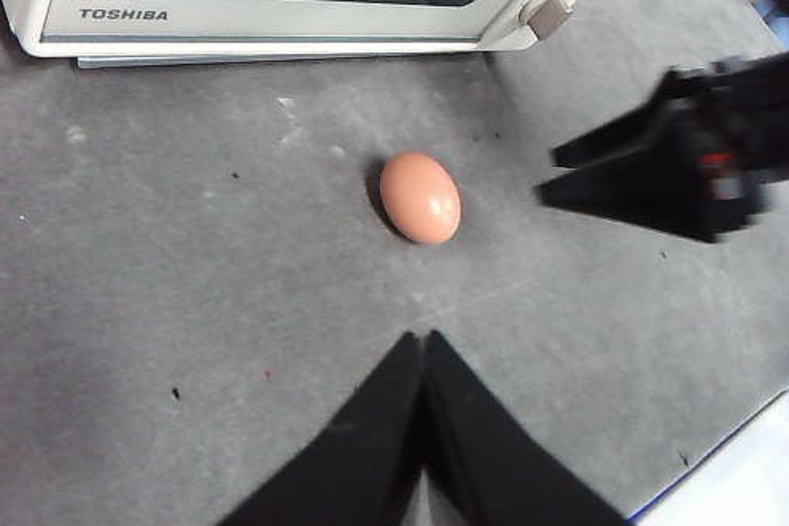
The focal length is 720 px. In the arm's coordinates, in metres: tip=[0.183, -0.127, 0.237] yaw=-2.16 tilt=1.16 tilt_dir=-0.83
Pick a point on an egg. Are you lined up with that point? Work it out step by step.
Egg: at (422, 199)
Spot straight below the gripper: below the image
Offset right in the image ≈ 0.098 m
Offset up in the image ≈ 0.213 m
Image right, in the arm's axes = (cos(yaw), sin(yaw)) = (cos(-2.16), sin(-2.16)) = (-0.556, -0.831)
Image up, in the arm's axes = (-sin(yaw), cos(yaw)) = (0.831, -0.556)
Move = offset right · image right + offset up · image up = 0.098 · (-0.556, -0.831) + 0.213 · (0.831, -0.556) = (0.123, -0.200) m
New position = tip + move = (0.183, -0.127) + (0.123, -0.200) = (0.306, -0.327) m
Length of the move = √(0.123² + (-0.200)²) = 0.235 m
Lined up (within 0.02 m)? 0.235 ≥ 0.02, so no
